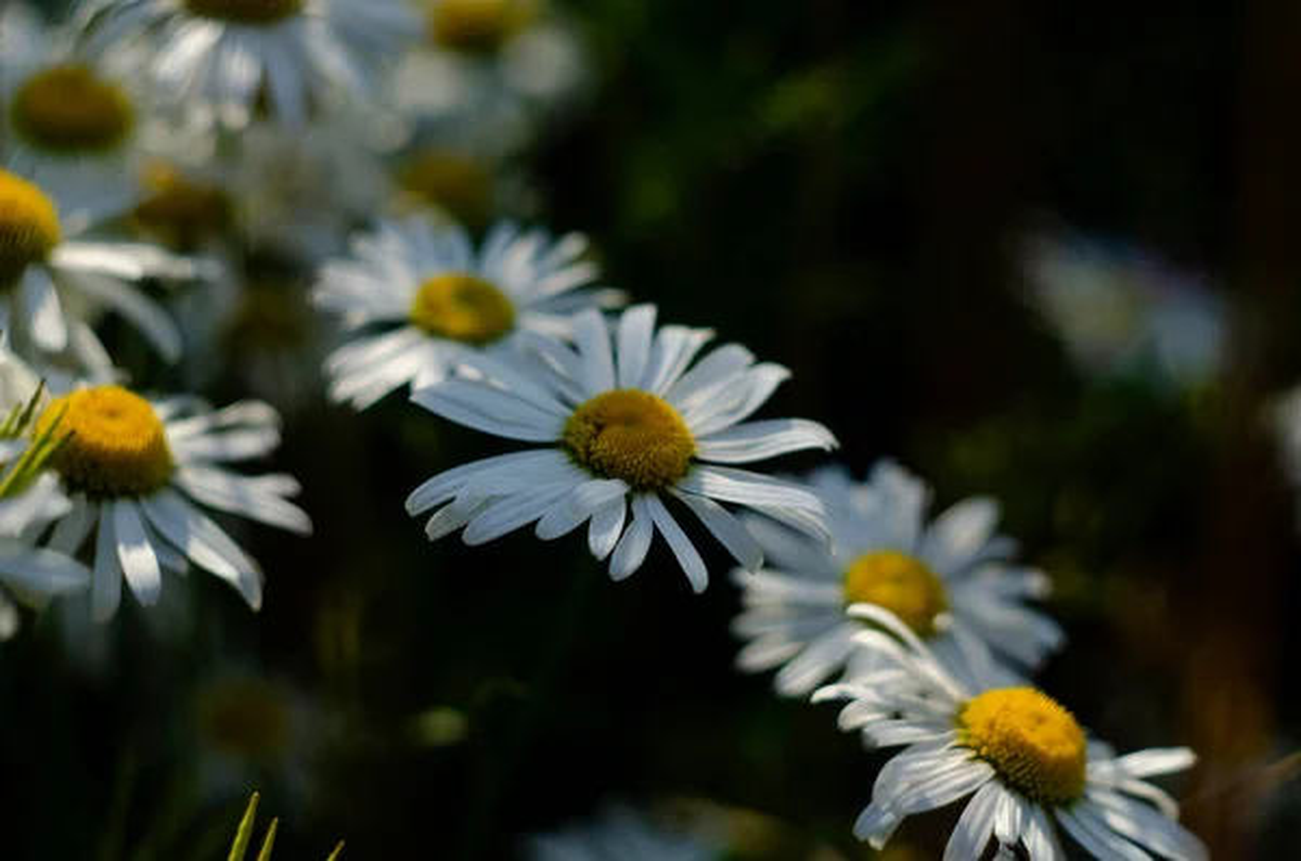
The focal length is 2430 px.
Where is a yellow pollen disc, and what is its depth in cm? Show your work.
Location: (109, 443)
Opposite edges: (48, 406), (168, 480)
Size in pixels = sqrt((168 - 48)^2 + (480 - 406)^2) = 141 px
Real size: about 1.5 cm
Distance = focal length * real size / size in pixels = 2430 * 1.5 / 141 = 25.9 cm
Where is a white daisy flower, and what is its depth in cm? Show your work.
Location: (621, 445)
Opposite edges: (413, 397), (833, 445)
Size in pixels = sqrt((833 - 413)^2 + (445 - 397)^2) = 423 px
Real size: about 4.7 cm
Distance = focal length * real size / size in pixels = 2430 * 4.7 / 423 = 27.0 cm
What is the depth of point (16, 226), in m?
0.287
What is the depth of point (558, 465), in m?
0.265
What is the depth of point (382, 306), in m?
0.300
